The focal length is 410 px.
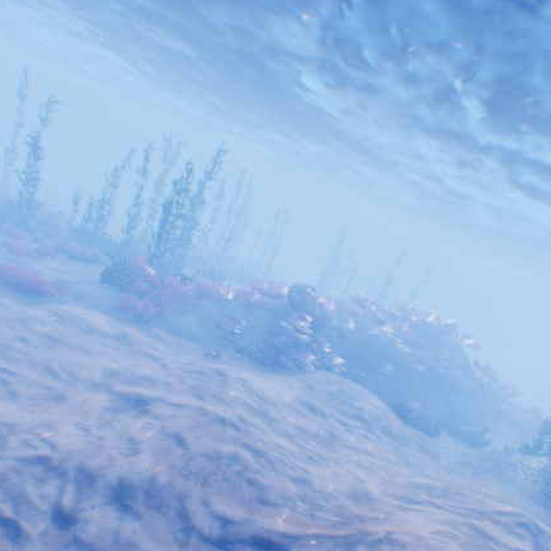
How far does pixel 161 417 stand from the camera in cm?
917

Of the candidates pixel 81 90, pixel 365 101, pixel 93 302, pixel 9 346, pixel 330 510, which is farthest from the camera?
pixel 81 90

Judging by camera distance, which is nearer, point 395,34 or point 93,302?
point 395,34

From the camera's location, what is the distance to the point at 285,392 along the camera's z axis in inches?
544

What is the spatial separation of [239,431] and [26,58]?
7109cm

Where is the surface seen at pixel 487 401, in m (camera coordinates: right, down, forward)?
(12.93, 7.86, 24.81)

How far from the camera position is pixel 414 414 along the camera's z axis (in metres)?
19.0

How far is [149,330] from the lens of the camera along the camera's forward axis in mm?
16544

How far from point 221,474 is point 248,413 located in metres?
3.42

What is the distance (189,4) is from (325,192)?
50459 mm

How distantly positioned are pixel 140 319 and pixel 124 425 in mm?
8844

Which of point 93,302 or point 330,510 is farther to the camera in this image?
point 93,302

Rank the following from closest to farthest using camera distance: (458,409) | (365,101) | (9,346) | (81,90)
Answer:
(9,346)
(365,101)
(458,409)
(81,90)

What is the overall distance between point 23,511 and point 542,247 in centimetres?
4140

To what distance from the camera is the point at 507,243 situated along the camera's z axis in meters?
42.3

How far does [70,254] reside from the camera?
22.5 m

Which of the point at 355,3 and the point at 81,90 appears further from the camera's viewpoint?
the point at 81,90

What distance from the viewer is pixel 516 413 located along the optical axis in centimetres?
2397

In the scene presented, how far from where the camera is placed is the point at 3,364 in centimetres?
1026

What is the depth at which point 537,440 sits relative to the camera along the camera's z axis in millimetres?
16020

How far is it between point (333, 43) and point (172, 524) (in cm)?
1659

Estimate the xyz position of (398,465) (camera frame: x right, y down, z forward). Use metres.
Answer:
(3.57, 5.56, 11.49)

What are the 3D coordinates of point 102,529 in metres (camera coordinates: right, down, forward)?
(-2.68, 3.95, 5.86)
